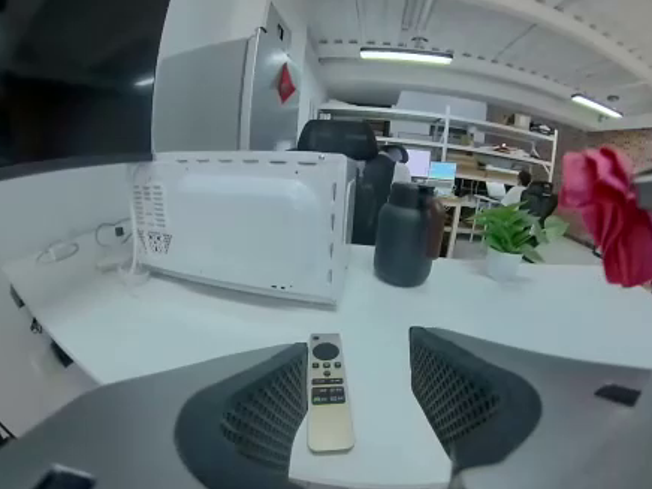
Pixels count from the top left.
farther from viewpoint the small green plant vs the white box-shaped appliance	small green plant
the dark grey jug len (cm)	21.9
farther target (the slim remote control, the dark grey jug)	dark grey jug
